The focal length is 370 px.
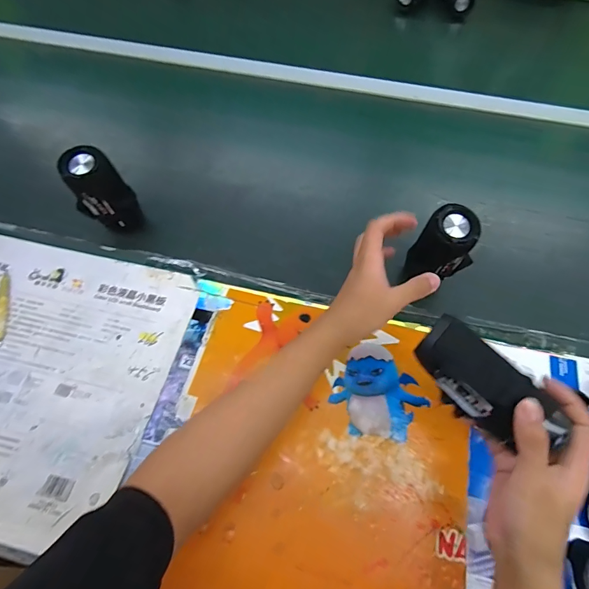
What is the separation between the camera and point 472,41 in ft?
3.661

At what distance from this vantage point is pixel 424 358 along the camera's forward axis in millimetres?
383

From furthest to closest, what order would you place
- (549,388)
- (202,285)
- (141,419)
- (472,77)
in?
(472,77) > (202,285) > (141,419) > (549,388)

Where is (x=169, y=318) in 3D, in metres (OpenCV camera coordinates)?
(-0.181, 0.034, 0.555)

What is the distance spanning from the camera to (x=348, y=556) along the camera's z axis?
42.3 centimetres

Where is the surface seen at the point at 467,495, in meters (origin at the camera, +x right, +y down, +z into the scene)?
(0.207, 0.239, 0.440)

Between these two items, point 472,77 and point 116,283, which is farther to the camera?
point 472,77

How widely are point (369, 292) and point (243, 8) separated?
122.7 centimetres

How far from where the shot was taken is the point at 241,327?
0.538 meters

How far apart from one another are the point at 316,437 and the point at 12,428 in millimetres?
393

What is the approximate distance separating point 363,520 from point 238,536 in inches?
5.67

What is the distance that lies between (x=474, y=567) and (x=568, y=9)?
138.8 cm

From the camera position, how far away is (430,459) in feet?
1.506

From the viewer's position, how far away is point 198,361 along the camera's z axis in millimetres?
521

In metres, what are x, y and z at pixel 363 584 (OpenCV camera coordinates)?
(0.077, 0.314, 0.412)

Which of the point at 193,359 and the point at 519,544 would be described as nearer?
the point at 519,544

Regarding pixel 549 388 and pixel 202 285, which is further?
pixel 202 285

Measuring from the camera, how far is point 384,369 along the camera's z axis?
0.507 m

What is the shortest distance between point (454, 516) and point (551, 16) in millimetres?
1350

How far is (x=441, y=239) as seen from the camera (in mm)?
459

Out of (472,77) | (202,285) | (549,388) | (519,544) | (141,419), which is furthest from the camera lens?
(472,77)

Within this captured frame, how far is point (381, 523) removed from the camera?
0.432m

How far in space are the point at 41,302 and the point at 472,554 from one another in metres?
0.664
